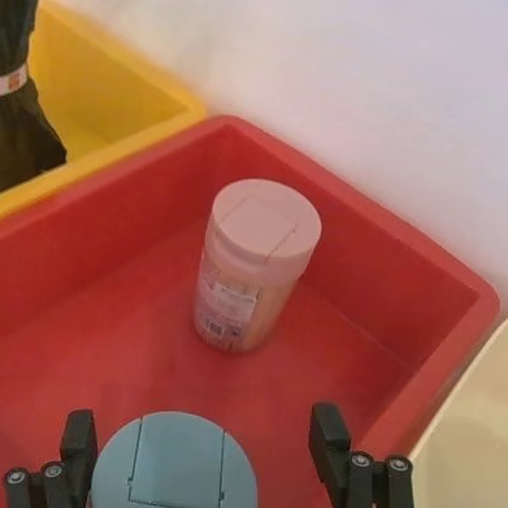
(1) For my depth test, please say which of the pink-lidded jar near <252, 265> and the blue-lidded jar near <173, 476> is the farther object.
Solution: The pink-lidded jar.
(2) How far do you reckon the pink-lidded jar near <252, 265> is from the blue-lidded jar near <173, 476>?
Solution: Around 4.0 inches.
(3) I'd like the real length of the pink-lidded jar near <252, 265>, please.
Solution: Around 3.5 inches.
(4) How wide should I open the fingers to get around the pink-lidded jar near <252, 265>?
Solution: Around 1.8 inches.
